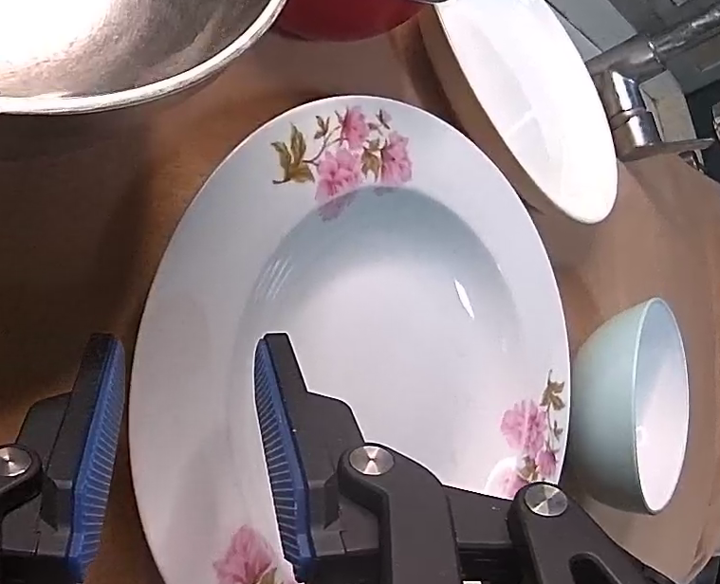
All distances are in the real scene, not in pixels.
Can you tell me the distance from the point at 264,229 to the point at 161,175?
3.8 centimetres

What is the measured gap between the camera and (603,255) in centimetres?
37.8

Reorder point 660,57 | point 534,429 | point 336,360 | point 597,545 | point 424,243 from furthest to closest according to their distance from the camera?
point 660,57, point 534,429, point 424,243, point 336,360, point 597,545

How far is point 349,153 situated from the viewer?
18.6cm

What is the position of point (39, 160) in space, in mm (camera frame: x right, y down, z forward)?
(-87, -35, 139)

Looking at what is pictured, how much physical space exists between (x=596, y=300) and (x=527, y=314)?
5.42 inches

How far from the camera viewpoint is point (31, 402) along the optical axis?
0.430 feet

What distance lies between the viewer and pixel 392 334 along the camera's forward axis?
211mm

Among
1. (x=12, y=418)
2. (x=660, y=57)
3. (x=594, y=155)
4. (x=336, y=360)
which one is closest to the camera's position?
(x=12, y=418)

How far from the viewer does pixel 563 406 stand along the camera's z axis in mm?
256

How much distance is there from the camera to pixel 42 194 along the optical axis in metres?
0.139

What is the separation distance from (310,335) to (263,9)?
10.4cm

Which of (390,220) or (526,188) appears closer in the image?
(390,220)

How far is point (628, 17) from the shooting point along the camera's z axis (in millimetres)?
562

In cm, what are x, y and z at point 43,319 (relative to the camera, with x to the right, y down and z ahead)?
(-8.1, 0.9, 13.6)

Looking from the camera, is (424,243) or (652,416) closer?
(424,243)

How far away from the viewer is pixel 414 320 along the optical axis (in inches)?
8.58

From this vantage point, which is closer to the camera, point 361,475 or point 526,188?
point 361,475

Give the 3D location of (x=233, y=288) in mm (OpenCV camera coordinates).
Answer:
(-33, -1, 151)

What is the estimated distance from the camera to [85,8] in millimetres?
132

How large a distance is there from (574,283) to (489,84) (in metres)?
0.126

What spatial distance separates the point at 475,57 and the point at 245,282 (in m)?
0.230

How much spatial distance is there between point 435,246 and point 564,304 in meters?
0.139
